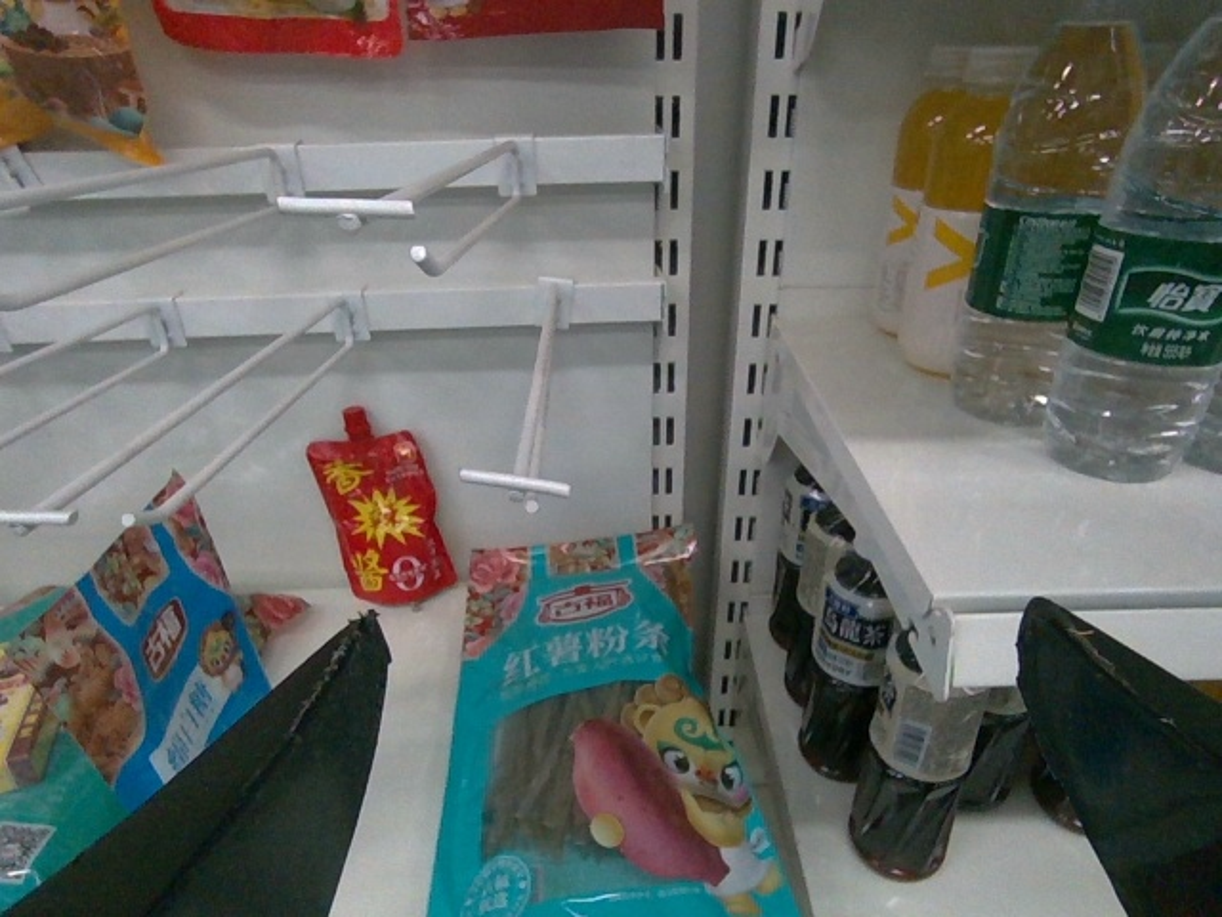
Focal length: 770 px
<question>I'm trying to tell which is farther from the camera, the teal noodle packet @ (600, 797) or the red pouch @ (375, 486).</question>
<answer>red pouch</answer>
<question>What does the red pouch @ (375, 486) measure across (cm)? Digits only.</question>
<answer>8.5</answer>
